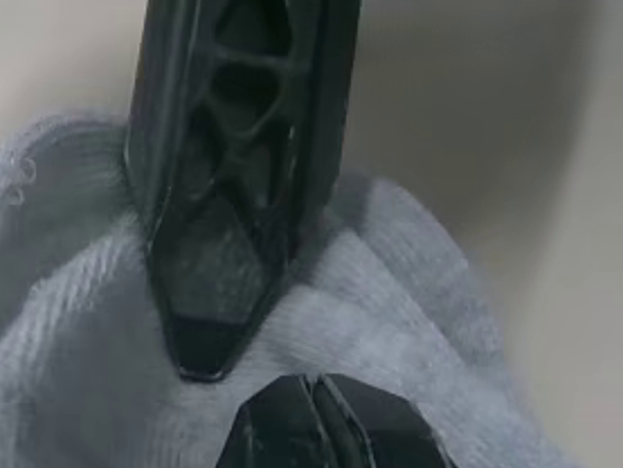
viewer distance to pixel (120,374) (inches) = 4
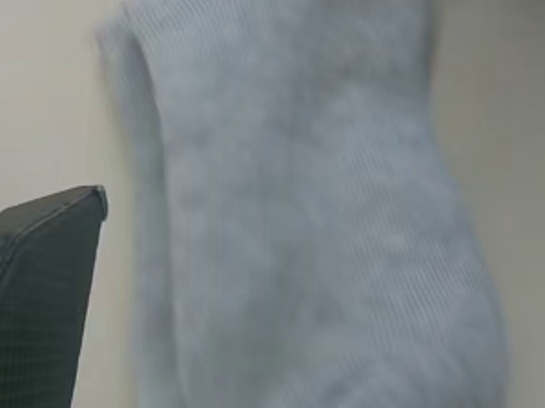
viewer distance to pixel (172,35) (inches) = 8
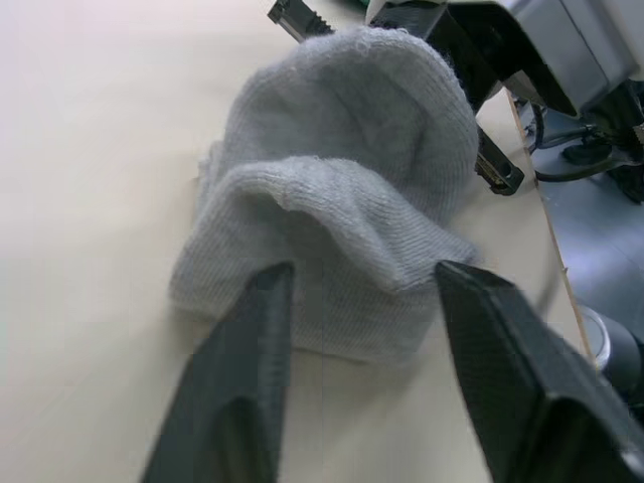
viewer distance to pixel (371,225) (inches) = 4
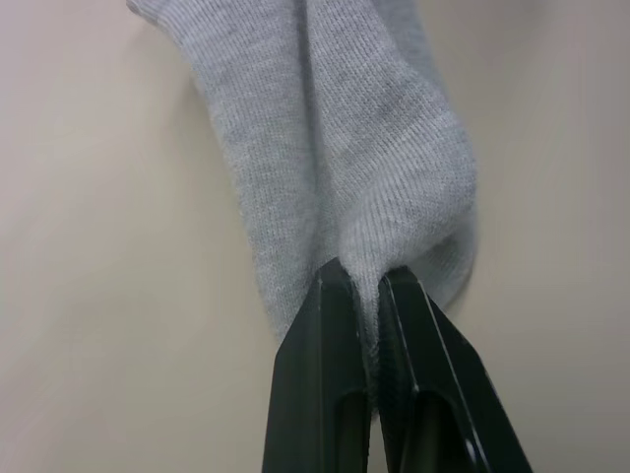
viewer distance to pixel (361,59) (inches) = 4
